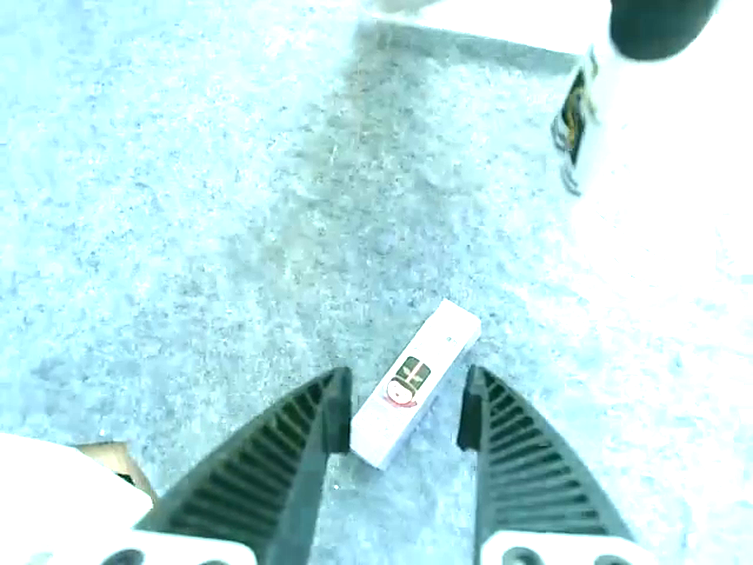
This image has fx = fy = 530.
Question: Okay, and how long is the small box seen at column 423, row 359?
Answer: about 60 millimeters

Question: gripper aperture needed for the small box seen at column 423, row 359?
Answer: about 17 millimeters

